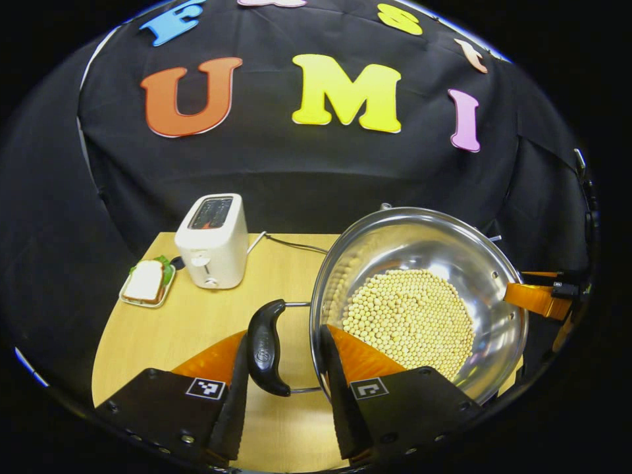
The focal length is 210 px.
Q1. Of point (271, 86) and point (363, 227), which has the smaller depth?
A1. point (363, 227)

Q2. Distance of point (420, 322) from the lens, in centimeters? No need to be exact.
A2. 20

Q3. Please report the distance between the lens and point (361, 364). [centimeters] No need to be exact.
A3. 9

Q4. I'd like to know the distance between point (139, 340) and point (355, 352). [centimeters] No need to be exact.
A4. 45

